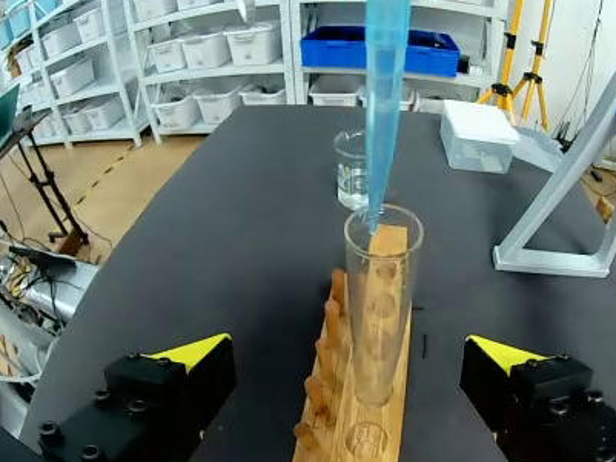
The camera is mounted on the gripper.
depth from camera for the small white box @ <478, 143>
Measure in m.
0.410 meters

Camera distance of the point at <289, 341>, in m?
0.281 meters

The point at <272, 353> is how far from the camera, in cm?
27.4 centimeters

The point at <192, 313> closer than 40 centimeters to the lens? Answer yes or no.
Yes

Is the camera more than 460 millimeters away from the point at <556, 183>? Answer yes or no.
No

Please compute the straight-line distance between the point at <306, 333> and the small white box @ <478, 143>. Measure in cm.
35.4 centimeters

